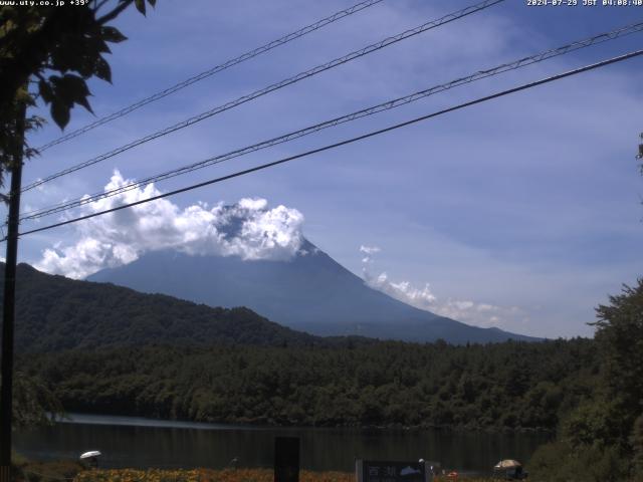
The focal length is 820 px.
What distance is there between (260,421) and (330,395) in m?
7.17

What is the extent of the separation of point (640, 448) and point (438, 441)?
127ft

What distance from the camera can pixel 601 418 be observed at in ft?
77.8

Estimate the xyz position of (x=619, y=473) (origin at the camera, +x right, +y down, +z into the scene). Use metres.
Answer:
(7.32, 5.72, 20.22)

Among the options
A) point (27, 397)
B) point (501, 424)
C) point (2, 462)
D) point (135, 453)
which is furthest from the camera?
point (501, 424)

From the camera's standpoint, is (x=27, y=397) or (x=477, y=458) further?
(x=477, y=458)

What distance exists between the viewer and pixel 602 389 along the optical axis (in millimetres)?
25281

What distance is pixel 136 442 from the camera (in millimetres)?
46688

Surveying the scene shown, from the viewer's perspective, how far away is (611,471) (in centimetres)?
2023

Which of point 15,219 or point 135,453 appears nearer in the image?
point 15,219

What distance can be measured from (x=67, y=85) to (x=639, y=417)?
21336 mm

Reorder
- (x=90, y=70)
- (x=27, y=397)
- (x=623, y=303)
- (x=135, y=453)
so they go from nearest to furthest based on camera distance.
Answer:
1. (x=90, y=70)
2. (x=27, y=397)
3. (x=623, y=303)
4. (x=135, y=453)

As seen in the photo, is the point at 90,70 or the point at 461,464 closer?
the point at 90,70

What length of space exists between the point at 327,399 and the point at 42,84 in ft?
250

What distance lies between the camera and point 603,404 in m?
24.2

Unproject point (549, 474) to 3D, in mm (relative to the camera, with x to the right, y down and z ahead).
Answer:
(6159, 6322, 22266)

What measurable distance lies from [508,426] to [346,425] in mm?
14527

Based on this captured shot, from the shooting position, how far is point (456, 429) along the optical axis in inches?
2926

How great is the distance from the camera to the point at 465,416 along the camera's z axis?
2987 inches

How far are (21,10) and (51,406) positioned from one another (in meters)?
19.3

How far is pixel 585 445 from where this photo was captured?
23344mm

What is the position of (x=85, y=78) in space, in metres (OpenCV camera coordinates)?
(-1.08, -0.75, 3.79)

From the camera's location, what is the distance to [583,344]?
78.1 m
